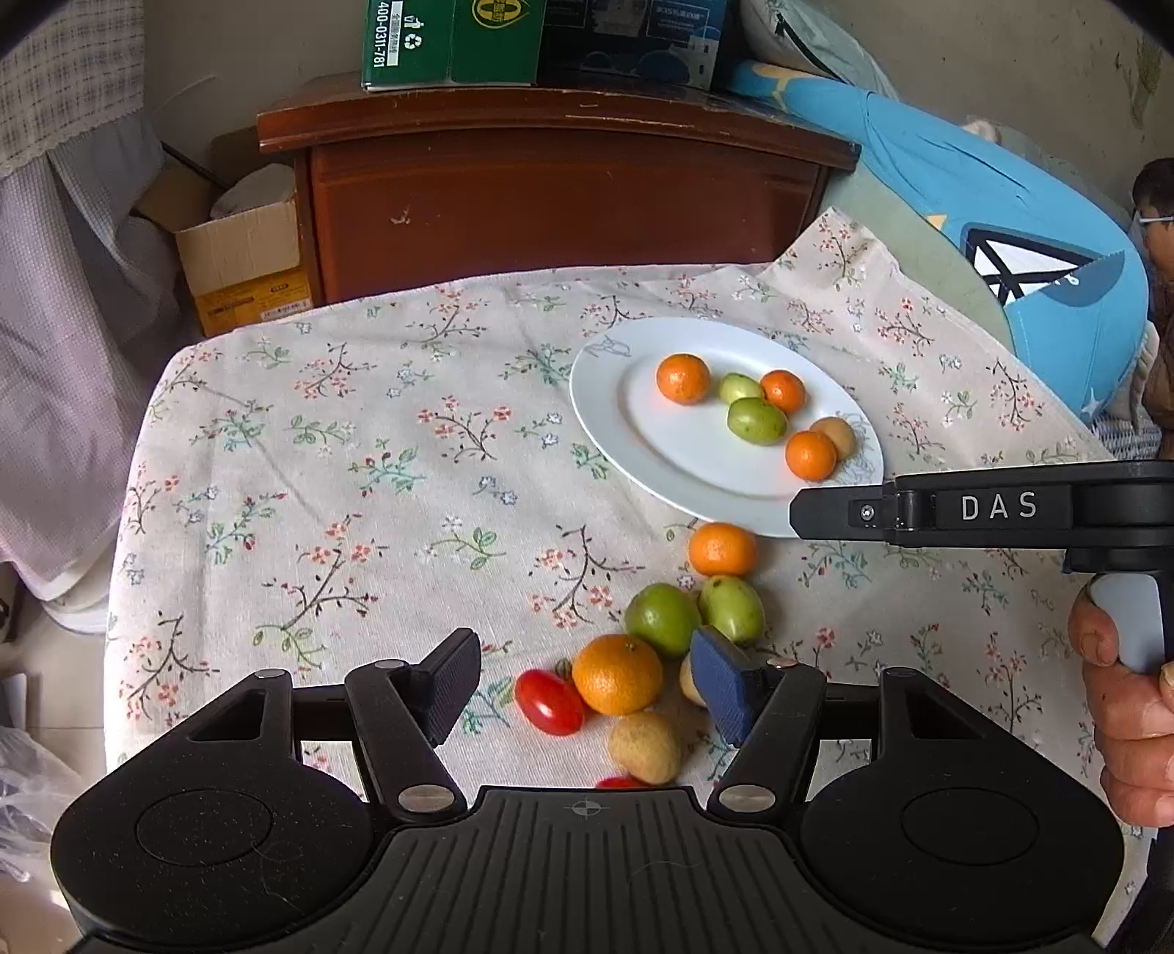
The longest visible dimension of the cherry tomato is 3.1 centimetres.
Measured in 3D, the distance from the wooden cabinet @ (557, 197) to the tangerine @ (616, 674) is 34.5 centimetres.
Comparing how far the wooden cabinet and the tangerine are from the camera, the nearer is the tangerine.
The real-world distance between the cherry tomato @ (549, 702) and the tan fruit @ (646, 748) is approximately 4.0 centimetres.
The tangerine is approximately 3.3 centimetres in width.
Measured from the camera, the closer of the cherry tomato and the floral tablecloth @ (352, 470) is the cherry tomato.
